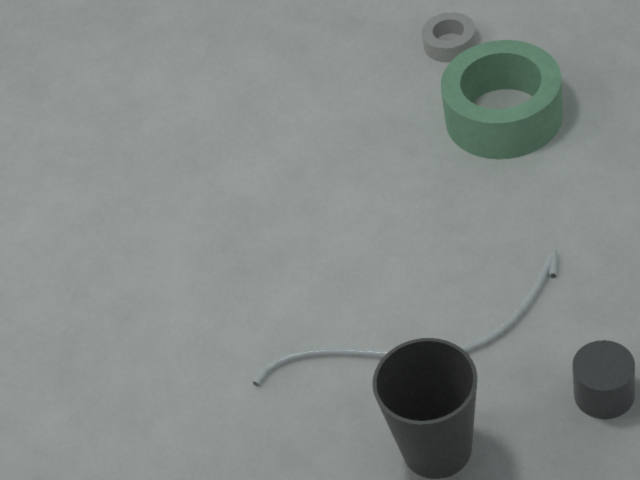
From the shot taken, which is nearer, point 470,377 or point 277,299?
point 470,377

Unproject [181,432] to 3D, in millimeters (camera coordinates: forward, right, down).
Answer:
(1244, -116, 161)

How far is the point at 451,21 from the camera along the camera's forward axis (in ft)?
4.930

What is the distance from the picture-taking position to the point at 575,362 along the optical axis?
3.867ft

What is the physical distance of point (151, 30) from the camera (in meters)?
1.594

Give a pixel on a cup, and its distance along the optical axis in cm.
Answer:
[426,395], 118.7 cm

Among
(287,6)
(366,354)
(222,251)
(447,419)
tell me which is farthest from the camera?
(287,6)

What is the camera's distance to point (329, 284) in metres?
1.324

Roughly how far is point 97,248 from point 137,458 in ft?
0.804

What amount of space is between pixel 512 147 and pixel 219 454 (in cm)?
40.1

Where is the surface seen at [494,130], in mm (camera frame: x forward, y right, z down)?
(1362, 160, -100)

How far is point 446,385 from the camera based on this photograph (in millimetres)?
1174

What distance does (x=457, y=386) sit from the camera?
1.166 metres

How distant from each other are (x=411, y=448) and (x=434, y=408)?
0.220 ft

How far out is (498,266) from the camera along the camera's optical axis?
1.307 metres

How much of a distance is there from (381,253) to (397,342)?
10.2 centimetres

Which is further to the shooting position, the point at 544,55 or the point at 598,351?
the point at 544,55

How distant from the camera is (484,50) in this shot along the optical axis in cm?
142.0

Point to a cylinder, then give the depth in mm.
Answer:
(604, 379), 1164 mm
